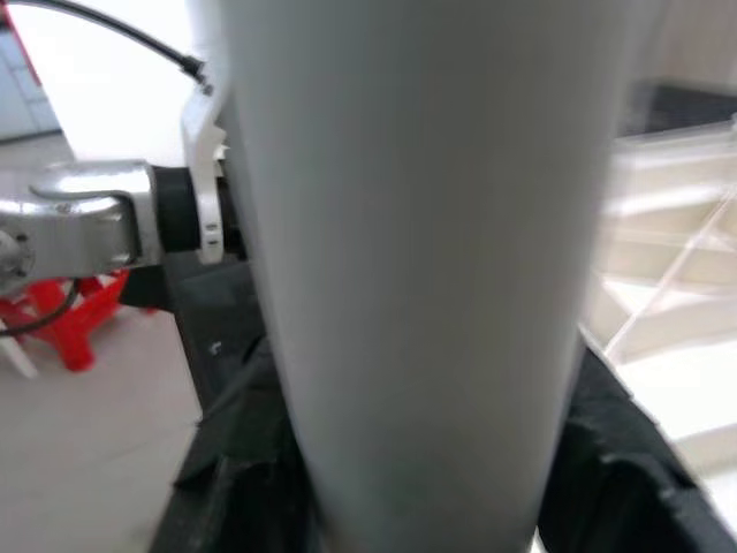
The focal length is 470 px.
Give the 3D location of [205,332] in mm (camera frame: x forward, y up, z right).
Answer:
(303, -39, -107)

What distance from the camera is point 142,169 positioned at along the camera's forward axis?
27.1 centimetres

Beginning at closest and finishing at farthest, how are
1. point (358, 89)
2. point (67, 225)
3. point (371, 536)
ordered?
point (358, 89)
point (371, 536)
point (67, 225)

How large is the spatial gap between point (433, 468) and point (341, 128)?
0.132 ft

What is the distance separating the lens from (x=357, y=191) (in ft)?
0.154

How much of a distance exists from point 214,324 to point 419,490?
0.276 m

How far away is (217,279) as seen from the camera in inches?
13.88

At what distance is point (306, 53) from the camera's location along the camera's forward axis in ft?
0.140

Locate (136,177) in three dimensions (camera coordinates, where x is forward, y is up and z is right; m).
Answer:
(0.267, 0.054, -0.134)

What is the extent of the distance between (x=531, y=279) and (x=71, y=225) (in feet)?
0.867

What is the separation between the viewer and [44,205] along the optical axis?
0.794 ft

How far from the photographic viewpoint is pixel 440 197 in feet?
0.151

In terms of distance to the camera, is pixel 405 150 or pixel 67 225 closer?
pixel 405 150

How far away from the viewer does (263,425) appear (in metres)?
0.061

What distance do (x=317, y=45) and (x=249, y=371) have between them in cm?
5.0

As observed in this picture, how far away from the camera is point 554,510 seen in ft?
0.210

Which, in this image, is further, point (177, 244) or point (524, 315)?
point (177, 244)

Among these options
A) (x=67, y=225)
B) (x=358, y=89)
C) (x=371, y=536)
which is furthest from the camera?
(x=67, y=225)

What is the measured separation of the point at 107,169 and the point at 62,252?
5.3 cm

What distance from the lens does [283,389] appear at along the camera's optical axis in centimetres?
6.3

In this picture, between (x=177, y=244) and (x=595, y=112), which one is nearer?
(x=595, y=112)

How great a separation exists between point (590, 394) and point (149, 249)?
27.1 cm

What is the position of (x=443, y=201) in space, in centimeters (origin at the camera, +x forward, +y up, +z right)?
(4.6, 0.7, 0.7)
